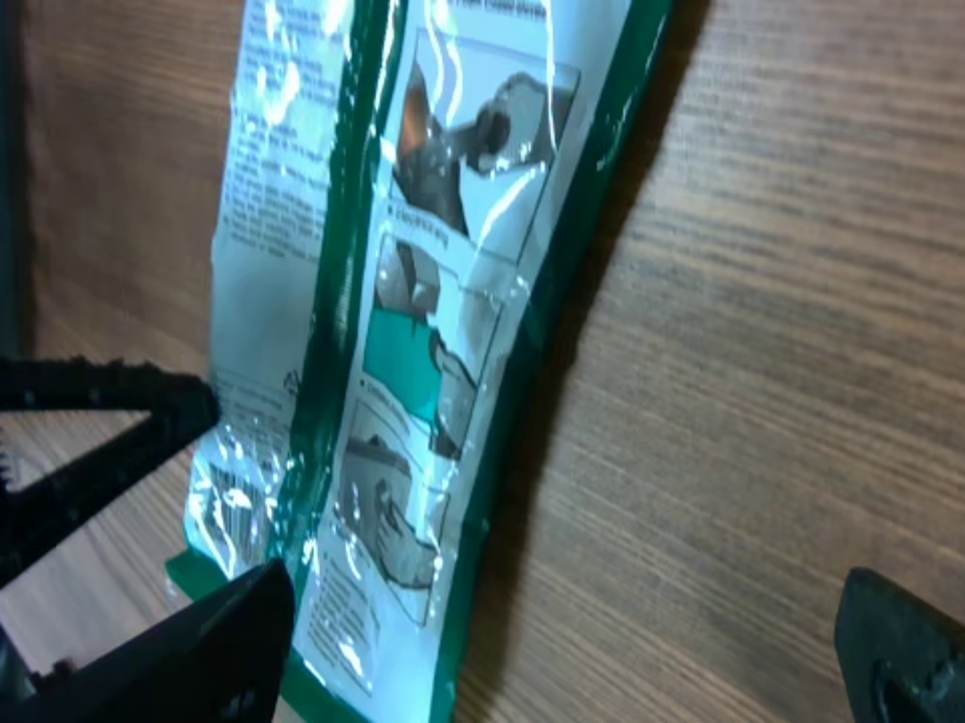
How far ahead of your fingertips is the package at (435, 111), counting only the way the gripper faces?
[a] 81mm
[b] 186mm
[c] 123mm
a
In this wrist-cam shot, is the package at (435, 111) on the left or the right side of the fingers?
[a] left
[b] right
a
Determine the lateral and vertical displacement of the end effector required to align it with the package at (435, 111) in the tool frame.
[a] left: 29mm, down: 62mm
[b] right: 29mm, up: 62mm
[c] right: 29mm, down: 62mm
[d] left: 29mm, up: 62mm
d
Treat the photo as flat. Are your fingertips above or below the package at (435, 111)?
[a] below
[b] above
a
